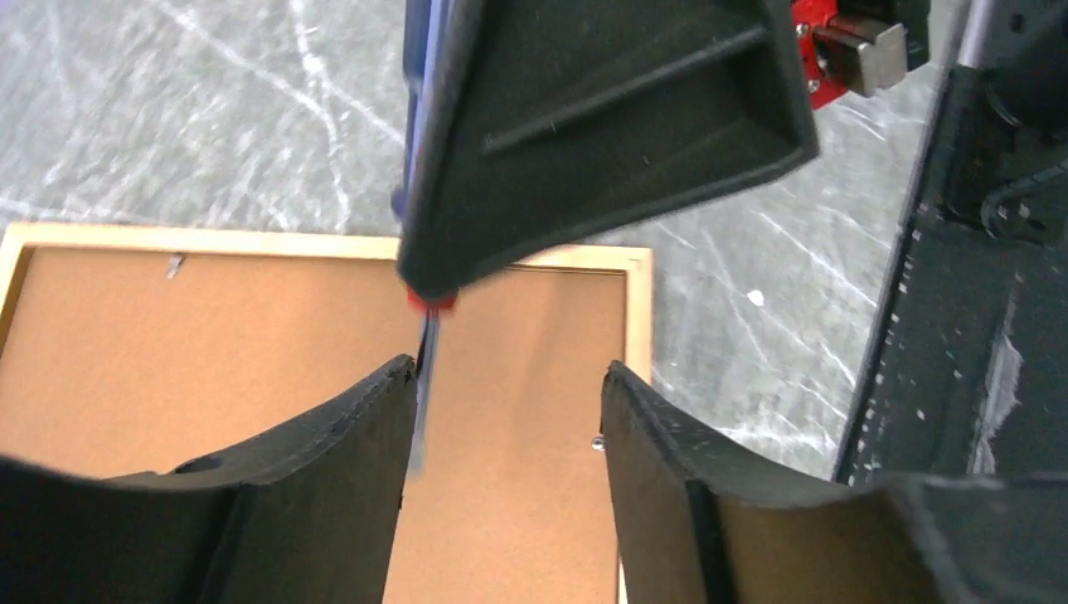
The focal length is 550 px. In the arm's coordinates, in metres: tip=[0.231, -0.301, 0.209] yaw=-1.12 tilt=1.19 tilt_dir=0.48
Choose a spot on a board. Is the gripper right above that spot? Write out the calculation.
Board: at (198, 330)
Going straight down, the gripper lands at: (543, 425)
Gap right in the image ~ -0.225 m
Gap up in the image ~ 0.059 m
Image right, in the arm's axes = (cos(yaw), sin(yaw)) = (cos(-1.12), sin(-1.12)) = (0.436, -0.900)
Image up, in the arm's axes = (-sin(yaw), cos(yaw)) = (0.900, 0.436)
Move = gap right * image right + gap up * image up = -0.225 * (0.436, -0.900) + 0.059 * (0.900, 0.436) = (-0.045, 0.228) m
Goal = tip + move = (0.231, -0.301) + (-0.045, 0.228) = (0.186, -0.073) m
Length of the move = sqrt((-0.045)**2 + 0.228**2) = 0.232 m
Lined up (within 0.02 m)? 0.232 >= 0.02, so no
